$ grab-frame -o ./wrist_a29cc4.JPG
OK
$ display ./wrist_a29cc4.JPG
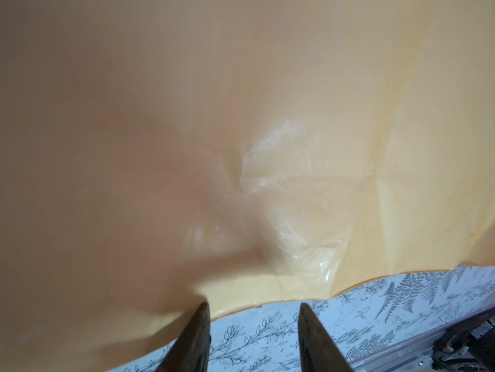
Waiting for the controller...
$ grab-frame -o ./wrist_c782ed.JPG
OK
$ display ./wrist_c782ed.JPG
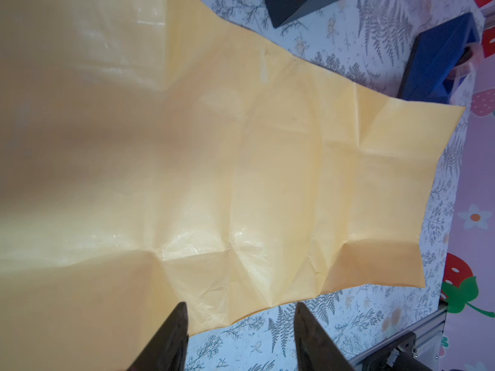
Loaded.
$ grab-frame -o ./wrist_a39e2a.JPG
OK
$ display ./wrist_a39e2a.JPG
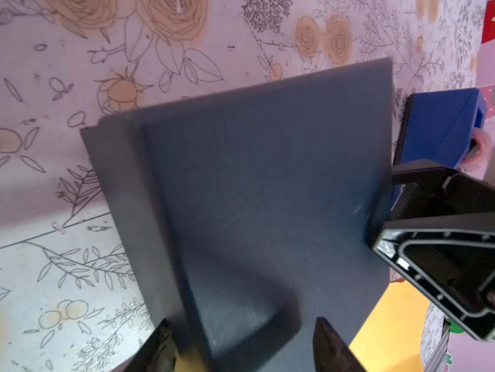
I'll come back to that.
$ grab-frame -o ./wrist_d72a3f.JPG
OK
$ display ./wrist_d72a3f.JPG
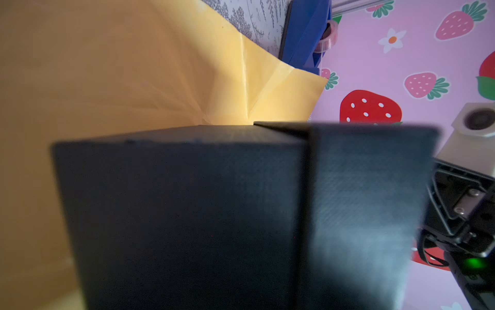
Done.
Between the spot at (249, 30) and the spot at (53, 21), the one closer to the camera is the spot at (53, 21).
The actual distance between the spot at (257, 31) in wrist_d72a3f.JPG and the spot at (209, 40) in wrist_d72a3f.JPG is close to 111 millimeters.
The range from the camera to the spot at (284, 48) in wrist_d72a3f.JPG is 293 millimeters.
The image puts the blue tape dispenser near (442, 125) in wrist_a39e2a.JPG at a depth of 282 millimeters.
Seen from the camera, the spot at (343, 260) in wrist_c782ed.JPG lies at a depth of 323 millimeters.
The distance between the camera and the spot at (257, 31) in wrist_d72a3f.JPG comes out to 228 millimeters.
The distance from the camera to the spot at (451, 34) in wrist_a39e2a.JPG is 377 millimeters.
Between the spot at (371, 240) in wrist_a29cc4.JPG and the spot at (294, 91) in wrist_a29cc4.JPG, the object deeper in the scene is the spot at (371, 240) in wrist_a29cc4.JPG.
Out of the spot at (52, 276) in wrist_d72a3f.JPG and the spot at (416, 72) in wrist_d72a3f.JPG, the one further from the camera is the spot at (416, 72) in wrist_d72a3f.JPG.
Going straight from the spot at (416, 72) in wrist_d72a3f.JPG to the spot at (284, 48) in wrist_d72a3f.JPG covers 493 millimeters.
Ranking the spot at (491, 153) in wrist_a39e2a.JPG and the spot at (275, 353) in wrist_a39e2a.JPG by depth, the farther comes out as the spot at (491, 153) in wrist_a39e2a.JPG.
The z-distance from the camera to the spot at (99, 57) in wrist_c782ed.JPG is 156 millimeters.
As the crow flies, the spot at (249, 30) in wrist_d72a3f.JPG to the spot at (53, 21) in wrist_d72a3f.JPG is 186 millimeters.
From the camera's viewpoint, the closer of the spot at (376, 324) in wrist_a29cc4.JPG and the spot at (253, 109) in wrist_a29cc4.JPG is the spot at (253, 109) in wrist_a29cc4.JPG.
